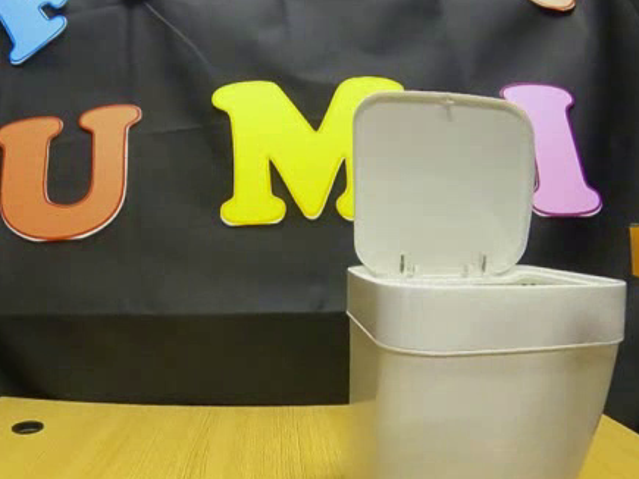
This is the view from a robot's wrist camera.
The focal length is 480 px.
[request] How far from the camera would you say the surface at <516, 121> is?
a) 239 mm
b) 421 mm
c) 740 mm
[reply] b
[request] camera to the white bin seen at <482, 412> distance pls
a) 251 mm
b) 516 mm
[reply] a
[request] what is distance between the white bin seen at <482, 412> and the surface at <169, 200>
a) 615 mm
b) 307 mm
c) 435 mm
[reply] a
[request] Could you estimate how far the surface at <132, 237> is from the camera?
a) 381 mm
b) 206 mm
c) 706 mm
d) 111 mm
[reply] c
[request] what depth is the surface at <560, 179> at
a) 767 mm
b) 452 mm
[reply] a
